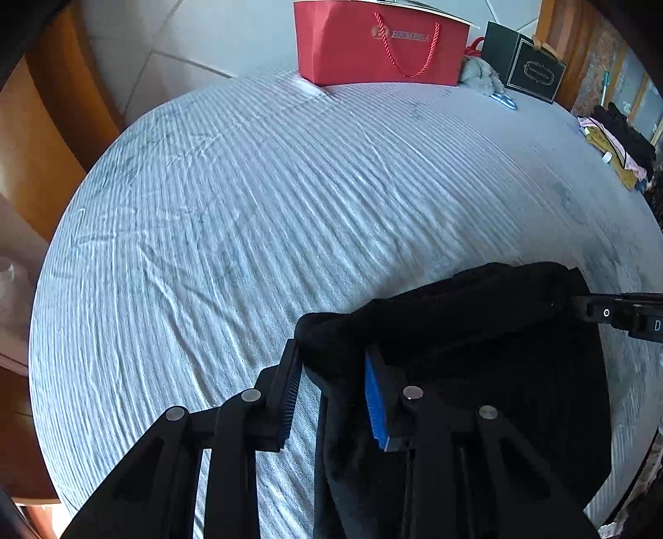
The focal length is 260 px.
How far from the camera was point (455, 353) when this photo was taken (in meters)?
0.12

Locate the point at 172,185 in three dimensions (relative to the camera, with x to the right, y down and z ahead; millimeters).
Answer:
(-156, -96, 207)

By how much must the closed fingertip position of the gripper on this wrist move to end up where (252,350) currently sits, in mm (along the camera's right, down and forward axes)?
(-44, 5, 9)

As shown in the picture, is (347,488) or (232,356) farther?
(232,356)

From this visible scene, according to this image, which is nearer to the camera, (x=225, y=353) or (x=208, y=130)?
(x=225, y=353)

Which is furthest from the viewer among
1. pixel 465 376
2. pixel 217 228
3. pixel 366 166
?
pixel 366 166

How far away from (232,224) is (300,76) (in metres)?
0.32

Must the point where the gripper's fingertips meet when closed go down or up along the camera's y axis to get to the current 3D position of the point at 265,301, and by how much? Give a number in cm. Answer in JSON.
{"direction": "up", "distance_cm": 2.3}

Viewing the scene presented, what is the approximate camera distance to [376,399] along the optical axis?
80mm

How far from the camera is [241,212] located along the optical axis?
0.18 metres

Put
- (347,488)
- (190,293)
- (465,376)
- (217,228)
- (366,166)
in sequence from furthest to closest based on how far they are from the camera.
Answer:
(366,166) → (217,228) → (190,293) → (465,376) → (347,488)

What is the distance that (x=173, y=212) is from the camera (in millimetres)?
190

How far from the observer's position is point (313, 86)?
0.925 feet

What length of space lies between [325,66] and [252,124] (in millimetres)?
144

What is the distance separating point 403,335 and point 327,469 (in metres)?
0.07

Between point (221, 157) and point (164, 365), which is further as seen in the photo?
point (221, 157)

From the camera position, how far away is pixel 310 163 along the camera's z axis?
0.680 ft

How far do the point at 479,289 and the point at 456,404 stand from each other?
65 millimetres

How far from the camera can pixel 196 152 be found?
0.23 meters

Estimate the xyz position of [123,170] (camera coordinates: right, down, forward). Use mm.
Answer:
(-276, -150, 234)

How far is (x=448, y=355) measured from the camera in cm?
12.5

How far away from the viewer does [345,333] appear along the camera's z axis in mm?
108

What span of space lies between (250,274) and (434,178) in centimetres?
17.3

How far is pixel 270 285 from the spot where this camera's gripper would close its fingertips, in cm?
5.6

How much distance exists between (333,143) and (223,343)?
0.654 feet

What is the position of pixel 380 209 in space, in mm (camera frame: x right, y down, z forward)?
(39, -54, 183)

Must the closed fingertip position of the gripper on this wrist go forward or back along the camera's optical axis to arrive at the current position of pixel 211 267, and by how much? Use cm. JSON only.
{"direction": "forward", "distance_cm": 3.4}
